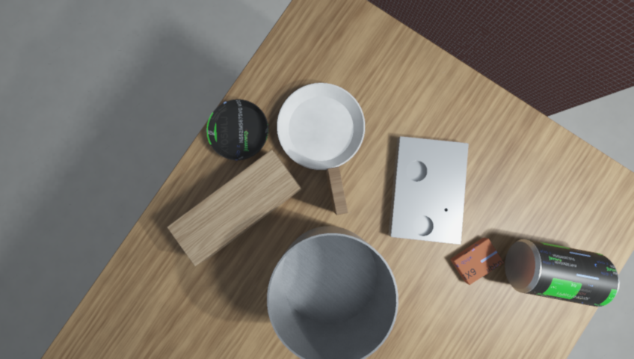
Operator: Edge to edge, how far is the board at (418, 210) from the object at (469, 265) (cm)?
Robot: 1.6 cm
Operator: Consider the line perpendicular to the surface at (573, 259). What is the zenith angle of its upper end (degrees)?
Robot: 38°
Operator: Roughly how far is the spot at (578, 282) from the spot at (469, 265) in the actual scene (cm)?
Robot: 12.7 cm
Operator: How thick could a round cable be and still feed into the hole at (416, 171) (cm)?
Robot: 3.2 cm
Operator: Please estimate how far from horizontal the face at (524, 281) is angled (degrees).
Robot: 90°
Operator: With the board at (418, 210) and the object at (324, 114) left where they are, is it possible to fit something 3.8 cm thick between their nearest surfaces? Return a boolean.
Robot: True
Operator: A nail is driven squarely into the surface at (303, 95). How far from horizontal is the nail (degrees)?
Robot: 41°
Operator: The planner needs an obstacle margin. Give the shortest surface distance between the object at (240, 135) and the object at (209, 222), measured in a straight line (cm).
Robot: 1.6 cm
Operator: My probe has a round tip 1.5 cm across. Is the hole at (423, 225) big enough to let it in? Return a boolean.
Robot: True
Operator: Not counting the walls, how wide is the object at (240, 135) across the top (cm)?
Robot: 9.1 cm
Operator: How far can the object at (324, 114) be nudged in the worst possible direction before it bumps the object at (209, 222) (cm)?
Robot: 1.4 cm
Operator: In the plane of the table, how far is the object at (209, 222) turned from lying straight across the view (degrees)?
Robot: 37°
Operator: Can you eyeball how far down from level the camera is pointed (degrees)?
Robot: 87°
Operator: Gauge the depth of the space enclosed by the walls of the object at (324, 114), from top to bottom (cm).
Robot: 1.6 cm
